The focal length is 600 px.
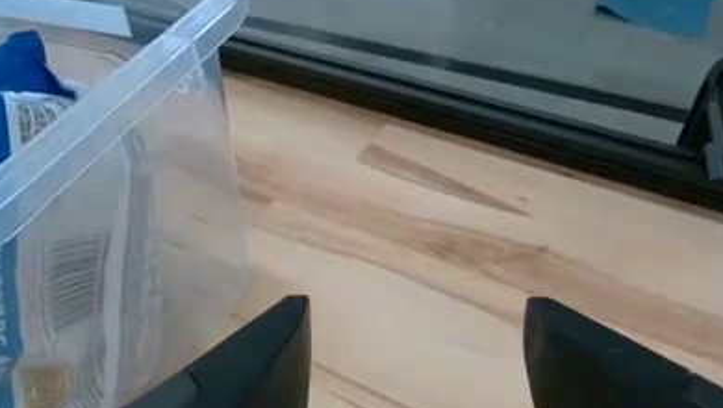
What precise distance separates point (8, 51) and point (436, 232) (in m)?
0.210

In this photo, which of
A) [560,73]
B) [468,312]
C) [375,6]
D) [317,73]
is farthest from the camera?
[375,6]

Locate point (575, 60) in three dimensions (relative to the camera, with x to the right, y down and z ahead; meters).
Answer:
(0.726, -0.485, 2.059)

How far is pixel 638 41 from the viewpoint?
6.971 feet

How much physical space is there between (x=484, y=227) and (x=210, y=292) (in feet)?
0.468

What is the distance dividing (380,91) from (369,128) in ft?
0.090

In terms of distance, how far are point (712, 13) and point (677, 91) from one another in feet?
1.867

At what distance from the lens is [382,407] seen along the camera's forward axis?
0.816 ft

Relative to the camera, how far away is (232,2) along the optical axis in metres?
0.191

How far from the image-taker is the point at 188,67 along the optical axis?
174 millimetres

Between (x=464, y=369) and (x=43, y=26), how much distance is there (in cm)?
23.0

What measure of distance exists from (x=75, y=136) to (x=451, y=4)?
243.4 cm

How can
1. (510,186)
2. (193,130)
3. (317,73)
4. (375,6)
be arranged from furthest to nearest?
(375,6), (317,73), (510,186), (193,130)

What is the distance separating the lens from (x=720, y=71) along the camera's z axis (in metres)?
0.348

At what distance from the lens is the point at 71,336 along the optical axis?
192mm

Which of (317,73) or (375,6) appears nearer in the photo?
(317,73)

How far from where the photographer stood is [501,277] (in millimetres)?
293

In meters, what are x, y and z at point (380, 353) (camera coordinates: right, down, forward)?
(0.009, 0.066, 0.267)

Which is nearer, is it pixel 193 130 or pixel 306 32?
pixel 193 130

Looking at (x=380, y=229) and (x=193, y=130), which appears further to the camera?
(x=380, y=229)

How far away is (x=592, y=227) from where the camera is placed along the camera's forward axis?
12.30 inches

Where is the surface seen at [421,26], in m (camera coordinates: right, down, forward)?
(0.228, -0.666, 2.305)

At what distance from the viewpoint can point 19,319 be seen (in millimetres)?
172
